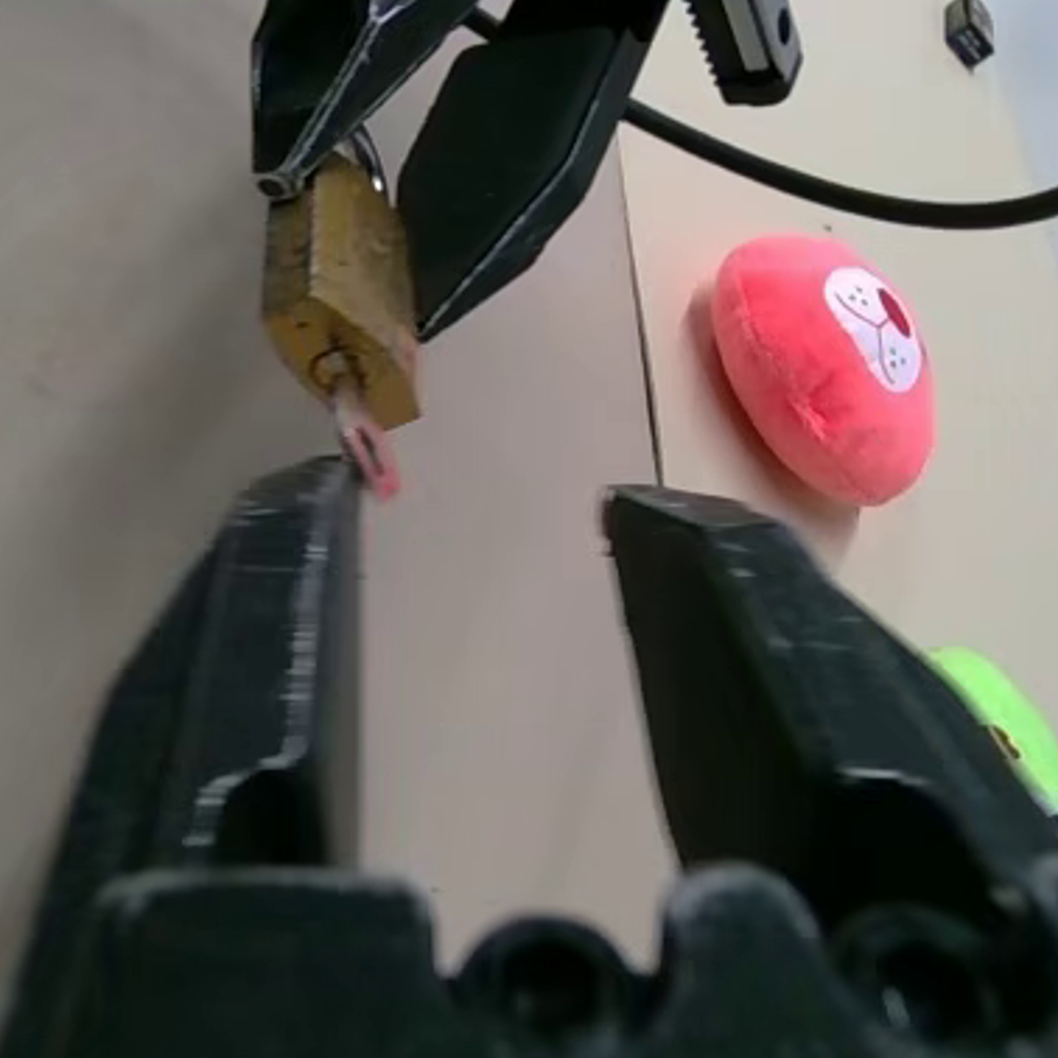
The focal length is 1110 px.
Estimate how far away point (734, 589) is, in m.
0.075
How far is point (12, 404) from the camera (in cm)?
20.0
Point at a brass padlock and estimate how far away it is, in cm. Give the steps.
Pixel: (337, 303)
Opposite edges: (334, 155), (342, 395)
Apparent size = √((342 − 334)² + (395 − 155)²) = 240 px
True size ≈ 2.6 cm
Distance = focal length × true size ÷ apparent size = 1110 × 2.6 ÷ 240 = 12.0 cm
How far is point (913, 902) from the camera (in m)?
0.067
